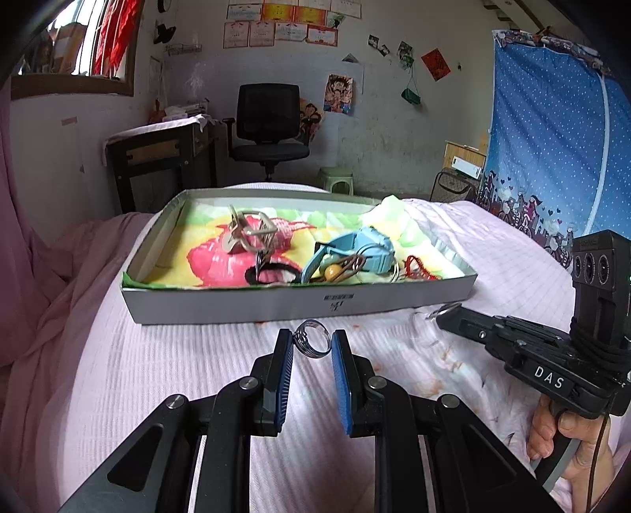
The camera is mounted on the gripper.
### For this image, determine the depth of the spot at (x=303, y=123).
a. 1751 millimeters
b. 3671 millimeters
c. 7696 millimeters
a.

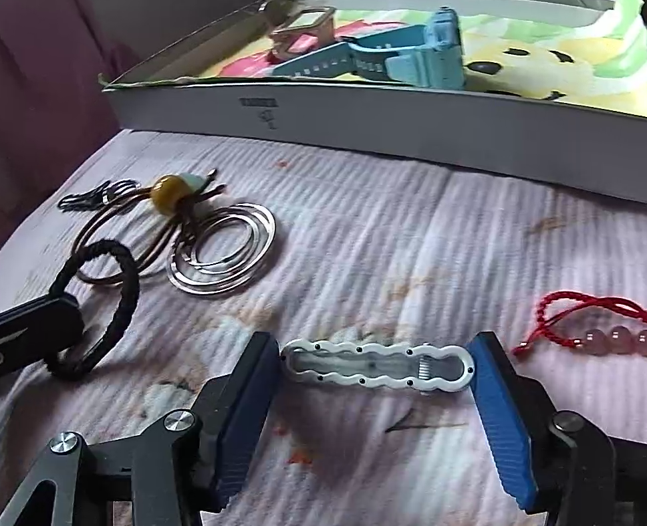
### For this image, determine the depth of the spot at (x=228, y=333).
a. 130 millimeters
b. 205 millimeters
a.

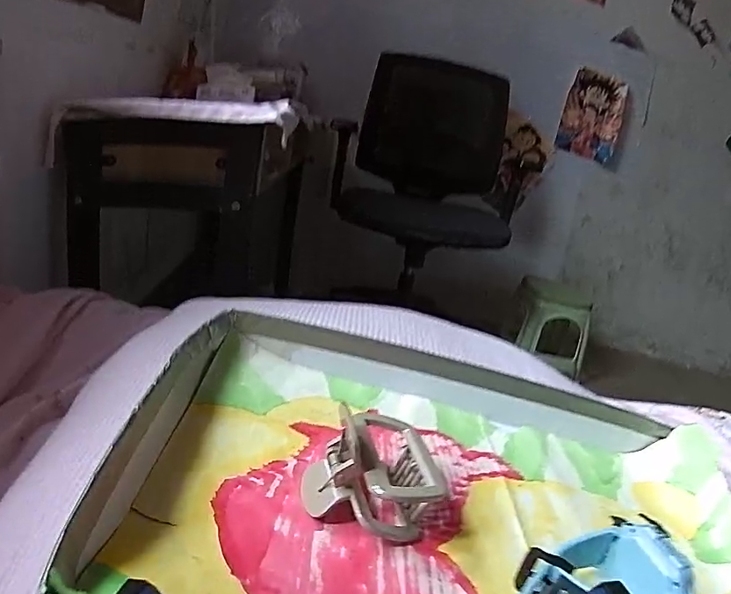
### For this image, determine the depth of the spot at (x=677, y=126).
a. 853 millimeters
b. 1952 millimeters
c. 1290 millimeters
b.

